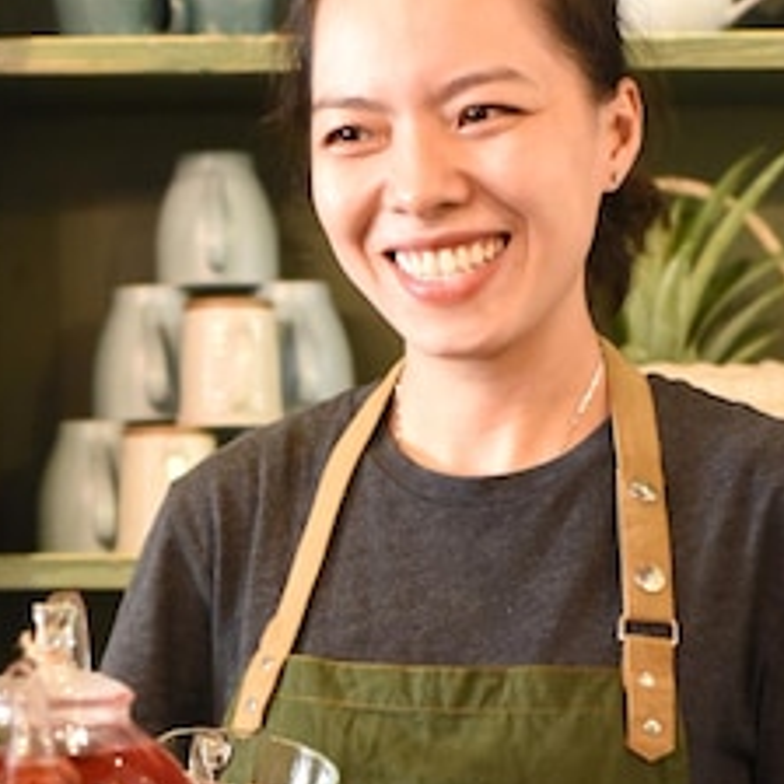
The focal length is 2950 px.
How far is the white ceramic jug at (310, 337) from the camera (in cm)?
268.6
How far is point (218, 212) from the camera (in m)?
2.71
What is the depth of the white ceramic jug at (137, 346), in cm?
269.3
